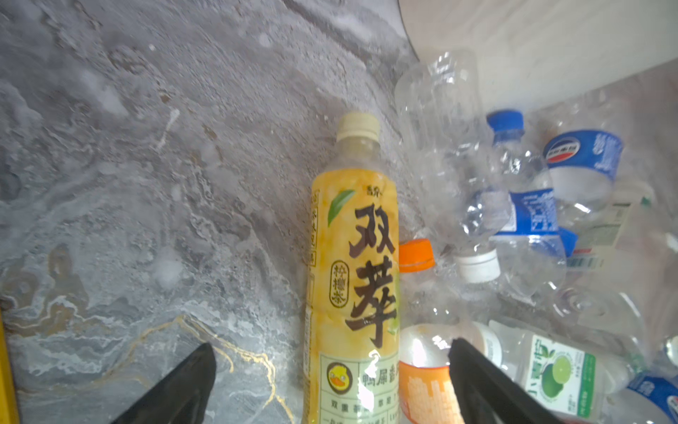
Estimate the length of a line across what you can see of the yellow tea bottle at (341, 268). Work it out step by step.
Real size ≈ 5.4 cm
Opposite edges: (309, 268), (398, 268)
Apparent size = 398 − 309 = 89 px
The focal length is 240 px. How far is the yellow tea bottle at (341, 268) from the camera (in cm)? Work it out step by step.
Distance = focal length × real size / apparent size = 240 × 5.4 / 89 = 14.6 cm
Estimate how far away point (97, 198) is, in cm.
14.7
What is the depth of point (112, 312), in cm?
14.6
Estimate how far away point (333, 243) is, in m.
0.138
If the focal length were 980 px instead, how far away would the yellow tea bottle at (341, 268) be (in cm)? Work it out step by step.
Distance = focal length × real size / apparent size = 980 × 5.4 / 89 = 59.5 cm
